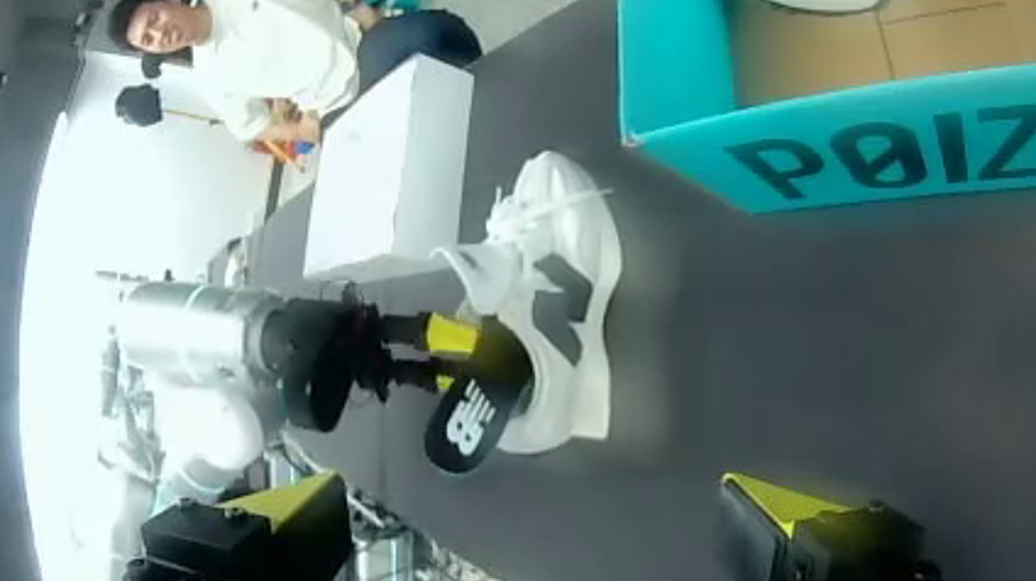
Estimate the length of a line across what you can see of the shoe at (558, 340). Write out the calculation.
Physical span ~ 24.2 cm
Edges: (511, 191), (590, 438)
Span in pixels = sqrt((590 - 511)**2 + (438 - 191)**2) = 259 px
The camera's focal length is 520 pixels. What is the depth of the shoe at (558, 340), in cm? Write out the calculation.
Depth = focal length * physical span / span in pixels = 520 * 24.2 / 259 = 48.6 cm
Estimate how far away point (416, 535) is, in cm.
201.8
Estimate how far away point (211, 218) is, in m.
3.887
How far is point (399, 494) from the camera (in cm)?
75.3
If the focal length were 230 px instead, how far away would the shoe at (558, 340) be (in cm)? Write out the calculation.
Depth = focal length * physical span / span in pixels = 230 * 24.2 / 259 = 21.5 cm
